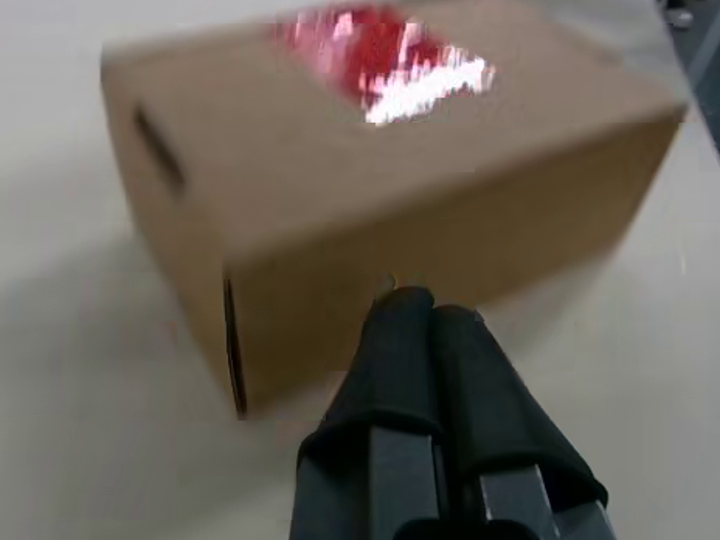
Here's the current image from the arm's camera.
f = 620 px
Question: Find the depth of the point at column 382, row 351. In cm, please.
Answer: ~7.7 cm.

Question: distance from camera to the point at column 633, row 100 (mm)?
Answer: ~175 mm.

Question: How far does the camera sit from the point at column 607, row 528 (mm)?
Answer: ~60 mm.

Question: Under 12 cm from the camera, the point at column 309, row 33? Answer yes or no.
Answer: No.

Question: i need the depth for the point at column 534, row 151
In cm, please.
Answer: ~15.4 cm.

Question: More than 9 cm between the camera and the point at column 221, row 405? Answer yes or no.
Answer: Yes.

